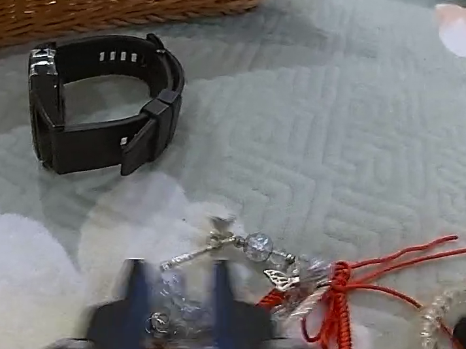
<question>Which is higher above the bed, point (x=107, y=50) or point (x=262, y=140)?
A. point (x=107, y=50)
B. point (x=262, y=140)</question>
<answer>A</answer>
